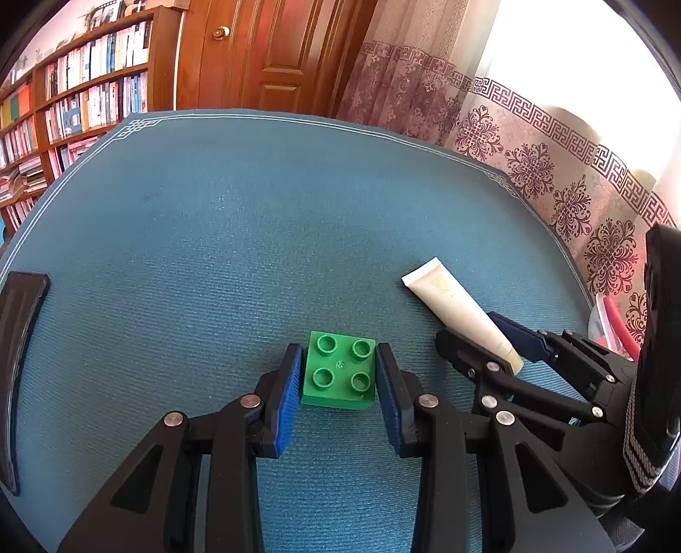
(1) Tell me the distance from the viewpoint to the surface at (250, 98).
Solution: 90.8 cm
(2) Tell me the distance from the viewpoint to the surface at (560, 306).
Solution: 21.4 cm
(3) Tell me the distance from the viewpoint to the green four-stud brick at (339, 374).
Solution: 10.8 cm
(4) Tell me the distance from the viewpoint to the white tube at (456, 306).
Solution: 15.4 cm
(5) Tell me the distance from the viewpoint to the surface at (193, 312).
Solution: 12.8 cm
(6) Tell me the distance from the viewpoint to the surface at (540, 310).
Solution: 19.8 cm
